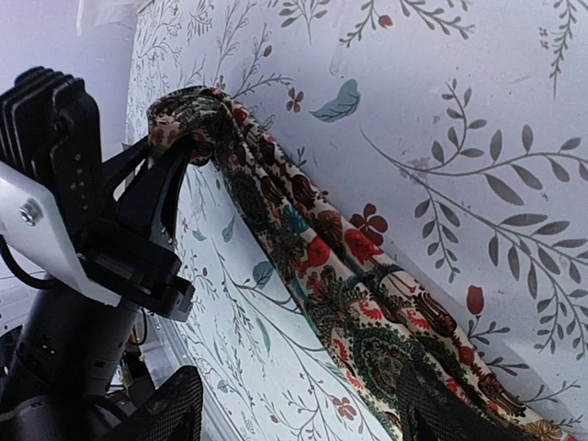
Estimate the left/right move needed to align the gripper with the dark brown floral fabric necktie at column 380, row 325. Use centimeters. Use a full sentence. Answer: The sideways correction needed to align the end effector with the dark brown floral fabric necktie at column 380, row 325 is 2.9 centimeters to the right.
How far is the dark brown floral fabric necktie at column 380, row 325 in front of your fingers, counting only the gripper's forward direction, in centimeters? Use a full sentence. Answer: The forward offset of the dark brown floral fabric necktie at column 380, row 325 from the gripper's fingertips along the approach axis is 1.7 centimeters.
